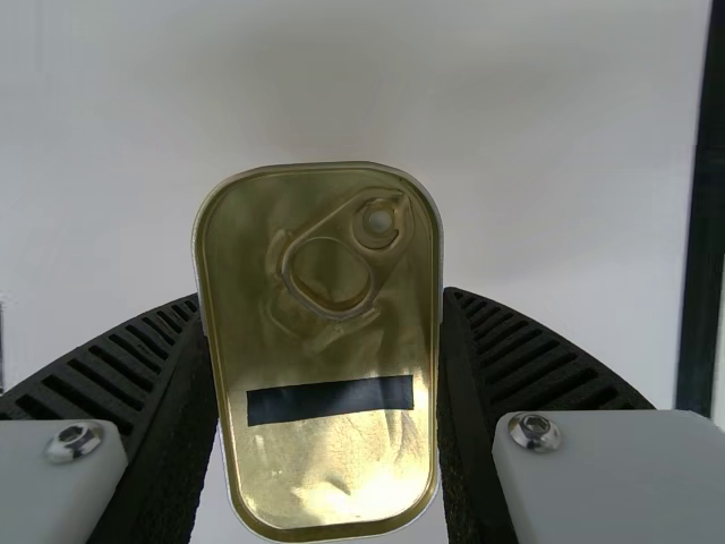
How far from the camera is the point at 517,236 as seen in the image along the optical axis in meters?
0.226

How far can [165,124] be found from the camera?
9.62 inches

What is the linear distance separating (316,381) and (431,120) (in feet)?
0.543

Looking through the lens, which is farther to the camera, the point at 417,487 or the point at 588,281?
the point at 588,281

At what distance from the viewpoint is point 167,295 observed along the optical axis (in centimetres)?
25.4

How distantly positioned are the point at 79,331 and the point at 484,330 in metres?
0.257

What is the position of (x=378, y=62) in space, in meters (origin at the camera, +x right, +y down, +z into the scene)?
(0.008, -0.107, 0.227)

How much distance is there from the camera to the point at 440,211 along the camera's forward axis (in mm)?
230

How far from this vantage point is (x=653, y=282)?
0.220 meters

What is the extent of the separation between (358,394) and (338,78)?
18.0 centimetres

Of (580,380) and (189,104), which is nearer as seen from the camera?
(580,380)

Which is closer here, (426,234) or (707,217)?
(426,234)

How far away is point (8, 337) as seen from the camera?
0.270 meters

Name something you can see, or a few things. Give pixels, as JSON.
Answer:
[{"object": "pull-ring lid", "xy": [323, 351]}]

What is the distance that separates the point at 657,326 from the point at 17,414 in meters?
0.253

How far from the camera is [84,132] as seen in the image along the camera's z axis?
9.88 inches

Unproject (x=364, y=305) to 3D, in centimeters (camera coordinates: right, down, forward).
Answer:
(0.0, 0.8, 10.2)

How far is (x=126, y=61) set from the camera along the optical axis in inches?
9.60
